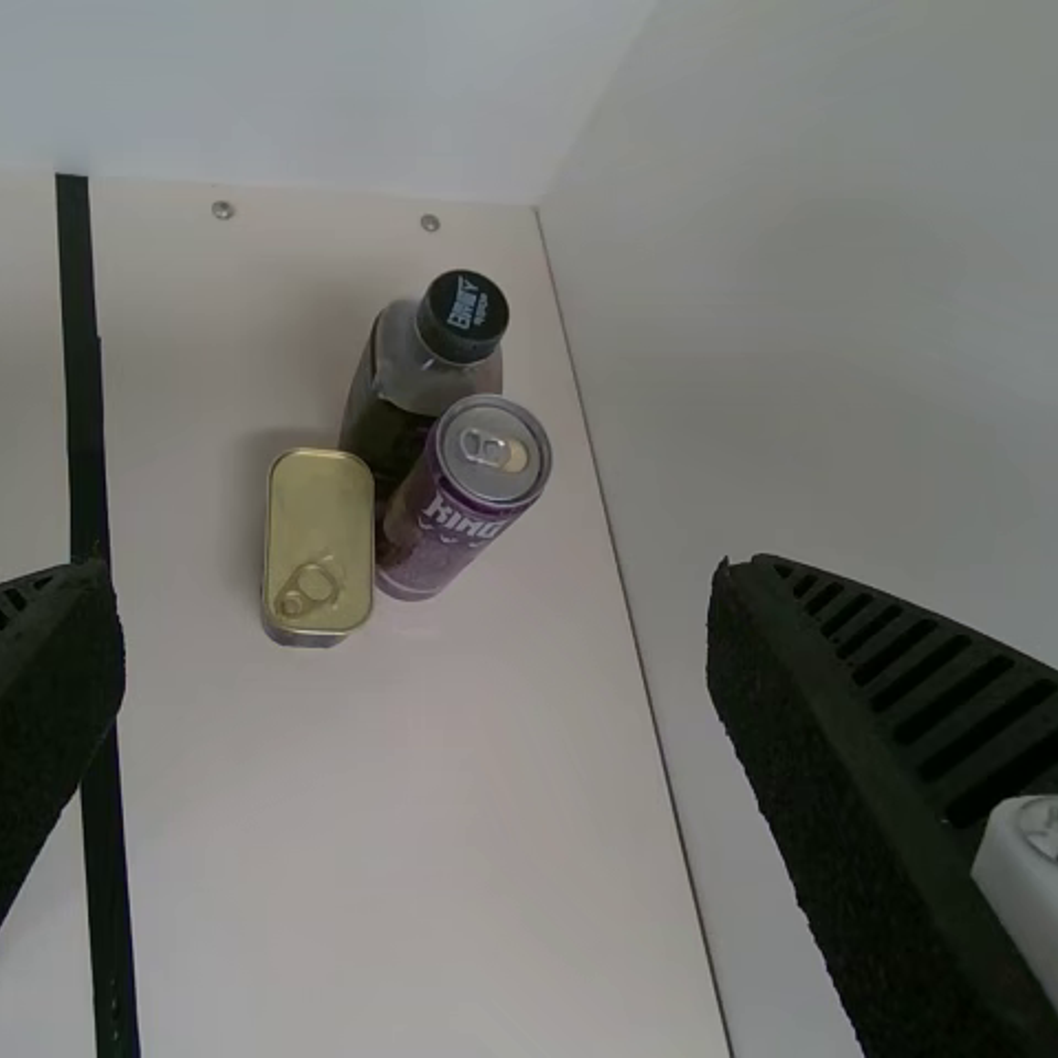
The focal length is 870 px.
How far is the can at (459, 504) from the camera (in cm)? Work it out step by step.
Real size ≈ 5.0 cm
Opposite edges: (418, 463), (494, 539)
Size in the image = √((494 - 418)² + (539 - 463)²) = 107 px
Depth = focal length · real size / size in the image = 870 · 5.0 / 107 = 40.7 cm
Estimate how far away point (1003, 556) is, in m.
0.321
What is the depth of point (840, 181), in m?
0.379
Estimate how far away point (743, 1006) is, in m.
0.468
